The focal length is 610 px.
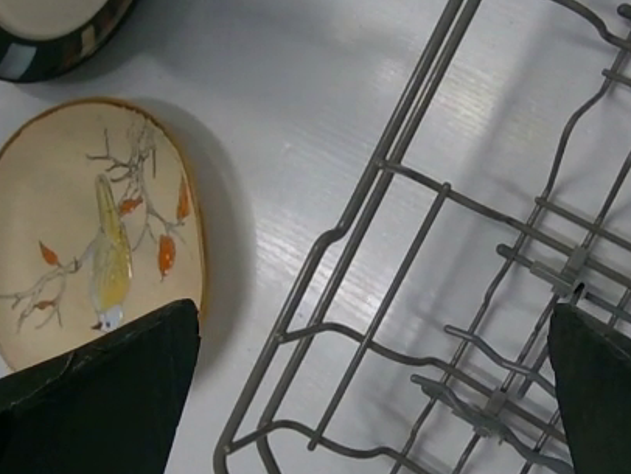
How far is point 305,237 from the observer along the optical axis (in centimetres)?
36.3

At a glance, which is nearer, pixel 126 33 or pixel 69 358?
pixel 69 358

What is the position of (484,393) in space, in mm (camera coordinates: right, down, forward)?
(87, 81, 308)

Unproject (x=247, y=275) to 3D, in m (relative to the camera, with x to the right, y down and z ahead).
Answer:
(-0.040, 0.024, 0.381)

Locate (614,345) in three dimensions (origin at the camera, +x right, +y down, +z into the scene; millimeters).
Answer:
(54, 20, 105)

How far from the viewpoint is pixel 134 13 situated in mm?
424

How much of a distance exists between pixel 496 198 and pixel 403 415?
12.9 centimetres

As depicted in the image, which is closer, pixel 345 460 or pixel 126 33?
pixel 345 460

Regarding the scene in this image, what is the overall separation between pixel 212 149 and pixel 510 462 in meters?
0.25

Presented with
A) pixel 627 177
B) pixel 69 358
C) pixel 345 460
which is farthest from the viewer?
pixel 345 460

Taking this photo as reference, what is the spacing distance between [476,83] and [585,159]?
0.07 meters

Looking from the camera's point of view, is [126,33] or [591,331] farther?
[126,33]

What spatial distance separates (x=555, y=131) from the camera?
296 mm

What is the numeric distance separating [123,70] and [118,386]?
357 millimetres

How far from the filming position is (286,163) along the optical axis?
0.37m

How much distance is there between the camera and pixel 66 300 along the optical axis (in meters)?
0.45

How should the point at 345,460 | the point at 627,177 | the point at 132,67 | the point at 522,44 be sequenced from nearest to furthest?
the point at 627,177 < the point at 522,44 < the point at 345,460 < the point at 132,67

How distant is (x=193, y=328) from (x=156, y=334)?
0.02 metres

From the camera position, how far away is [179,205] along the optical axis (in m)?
0.40

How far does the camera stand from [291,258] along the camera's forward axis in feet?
1.20

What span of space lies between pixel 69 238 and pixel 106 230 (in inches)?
1.34

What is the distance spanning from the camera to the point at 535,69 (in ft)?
0.99

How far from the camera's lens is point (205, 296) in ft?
1.27
